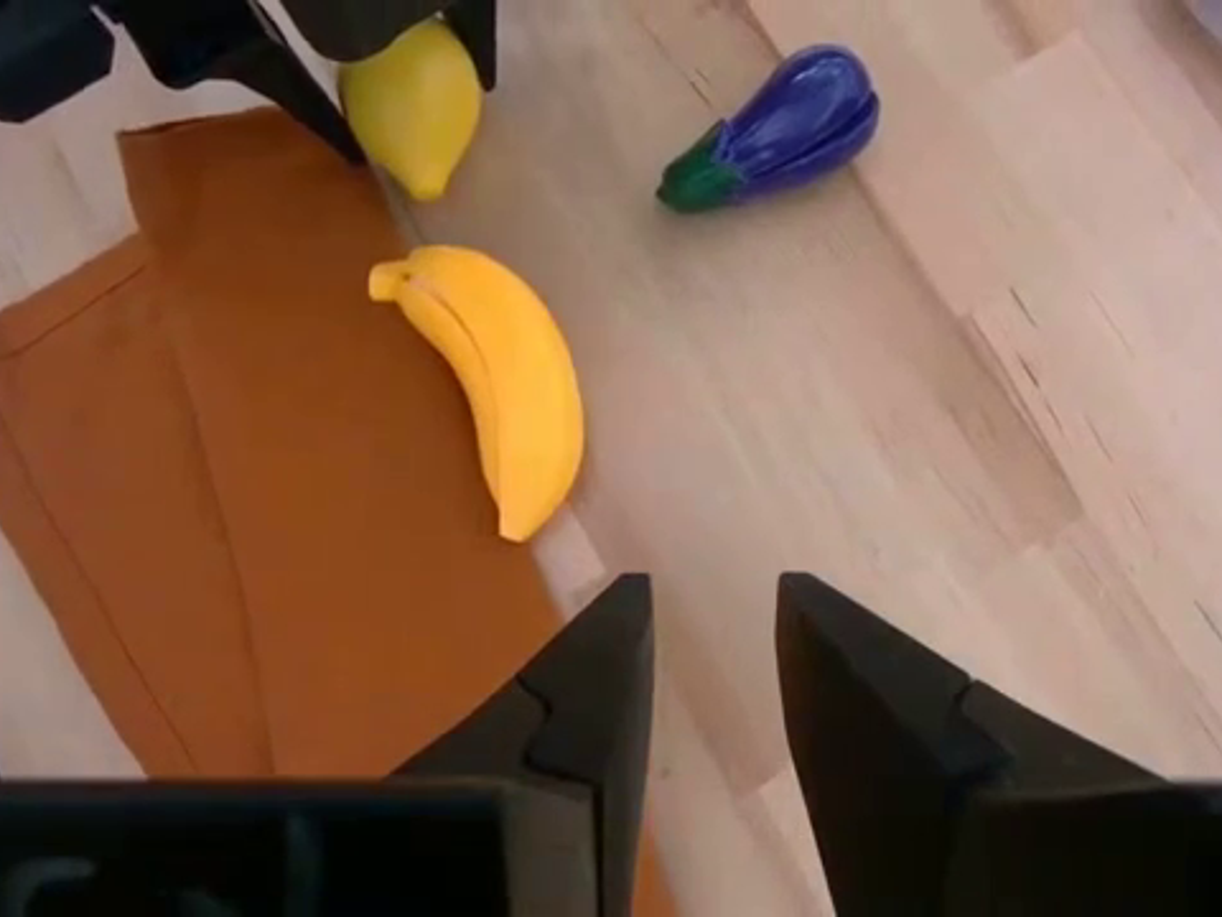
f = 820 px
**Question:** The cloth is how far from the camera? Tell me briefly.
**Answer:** 26.4 cm or so.

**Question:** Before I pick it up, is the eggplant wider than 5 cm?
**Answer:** no

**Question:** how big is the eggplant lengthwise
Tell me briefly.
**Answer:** Roughly 6.5 cm at its longest.

